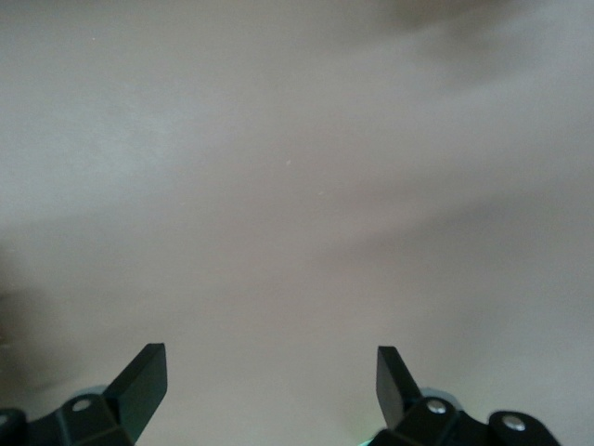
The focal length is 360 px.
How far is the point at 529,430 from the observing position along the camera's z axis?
3.64 inches

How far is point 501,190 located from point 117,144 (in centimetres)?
58.8

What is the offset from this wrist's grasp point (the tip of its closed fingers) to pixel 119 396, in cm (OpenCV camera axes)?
(-4.6, -0.5, -5.1)

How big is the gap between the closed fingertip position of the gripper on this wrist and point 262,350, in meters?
0.468

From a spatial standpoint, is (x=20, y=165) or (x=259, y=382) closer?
(x=20, y=165)

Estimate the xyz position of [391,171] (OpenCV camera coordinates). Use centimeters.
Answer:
(14.0, -8.1, 54.6)

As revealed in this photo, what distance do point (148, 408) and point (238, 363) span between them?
19.95 inches

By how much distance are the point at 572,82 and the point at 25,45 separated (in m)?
0.783

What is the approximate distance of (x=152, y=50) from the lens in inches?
19.64

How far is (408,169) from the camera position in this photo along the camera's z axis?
54.7 cm

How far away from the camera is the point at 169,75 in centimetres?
50.7

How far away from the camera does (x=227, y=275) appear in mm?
573

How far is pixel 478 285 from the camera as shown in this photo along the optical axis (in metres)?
0.591

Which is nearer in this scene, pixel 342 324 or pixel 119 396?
pixel 119 396

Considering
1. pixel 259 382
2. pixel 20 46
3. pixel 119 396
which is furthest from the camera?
pixel 259 382

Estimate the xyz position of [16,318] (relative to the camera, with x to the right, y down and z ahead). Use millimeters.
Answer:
(-458, 152, 576)

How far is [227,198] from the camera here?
547 mm

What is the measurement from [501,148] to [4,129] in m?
0.735

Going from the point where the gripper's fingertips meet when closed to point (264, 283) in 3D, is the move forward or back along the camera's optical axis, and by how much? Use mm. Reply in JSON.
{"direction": "forward", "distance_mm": 414}

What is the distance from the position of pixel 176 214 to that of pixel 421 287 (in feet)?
1.339

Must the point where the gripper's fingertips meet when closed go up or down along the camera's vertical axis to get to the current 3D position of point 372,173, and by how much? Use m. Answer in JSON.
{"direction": "up", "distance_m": 0.137}

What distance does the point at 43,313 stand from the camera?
57.6cm

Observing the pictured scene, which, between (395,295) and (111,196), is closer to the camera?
(111,196)

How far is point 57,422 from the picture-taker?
10.5cm

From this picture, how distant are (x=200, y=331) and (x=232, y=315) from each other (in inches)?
2.36

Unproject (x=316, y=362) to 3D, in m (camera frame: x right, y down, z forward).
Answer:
(0.028, 0.236, 0.611)

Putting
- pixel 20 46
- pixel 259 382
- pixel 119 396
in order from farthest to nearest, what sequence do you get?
1. pixel 259 382
2. pixel 20 46
3. pixel 119 396
